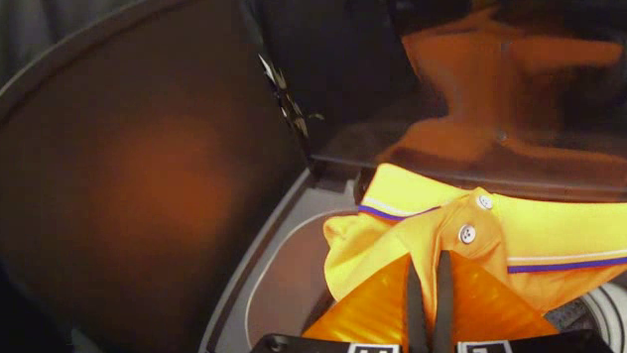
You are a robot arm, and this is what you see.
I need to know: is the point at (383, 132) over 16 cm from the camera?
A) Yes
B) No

A) Yes

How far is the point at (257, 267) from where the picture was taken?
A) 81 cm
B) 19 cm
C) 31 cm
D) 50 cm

C) 31 cm

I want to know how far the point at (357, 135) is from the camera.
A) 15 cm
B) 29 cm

B) 29 cm

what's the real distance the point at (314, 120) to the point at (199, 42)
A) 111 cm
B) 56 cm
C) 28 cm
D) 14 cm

D) 14 cm

